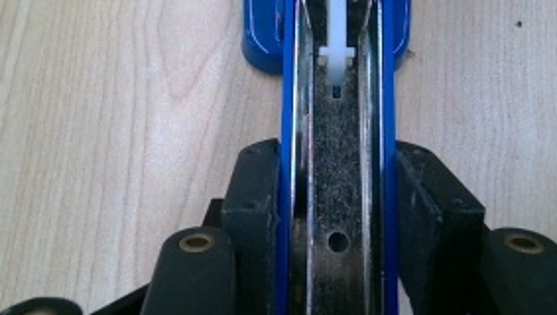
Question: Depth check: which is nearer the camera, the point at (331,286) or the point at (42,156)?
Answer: The point at (331,286)

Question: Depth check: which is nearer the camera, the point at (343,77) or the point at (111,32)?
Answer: The point at (343,77)

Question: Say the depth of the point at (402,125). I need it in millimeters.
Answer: About 127 mm

